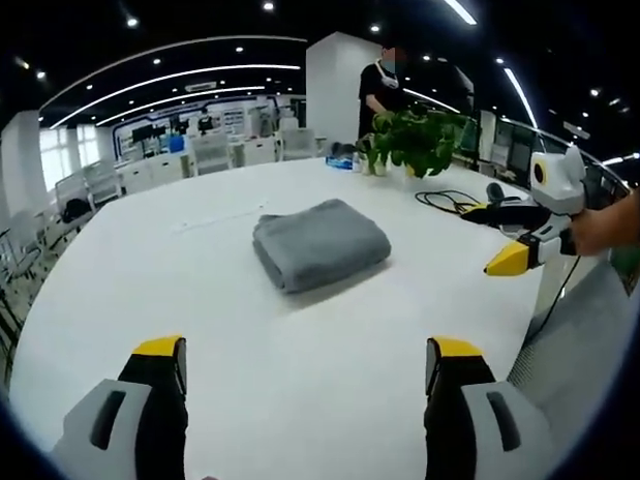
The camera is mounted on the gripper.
### Please tell me the depth of the spot at pixel (479, 357) as seen from the camera. (in mm) Return JSON.
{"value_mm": 73}

### depth of the spot at pixel (454, 213)
(in mm) Return JSON.
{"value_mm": 563}

### Checking: how far is the spot at pixel (271, 93) from my camera right now? (in mm) Return JSON.
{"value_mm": 4874}

### When you look at this picture and think about how far things are from the camera, which would you say is nearer, the spot at pixel (184, 98) or the spot at pixel (326, 381)? Return JSON.
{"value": "spot at pixel (326, 381)"}

### how much behind the spot at pixel (252, 275) is the spot at pixel (237, 214)
(in mm) Return JSON.
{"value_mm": 202}

### Kindly provide the distance between the spot at pixel (479, 357) and the spot at pixel (326, 381). (in mm) Return JSON.
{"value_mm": 154}

### Give the 3D distance separating the spot at pixel (454, 213) and the spot at pixel (184, 98). (in mm) Return JSON.
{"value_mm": 6406}

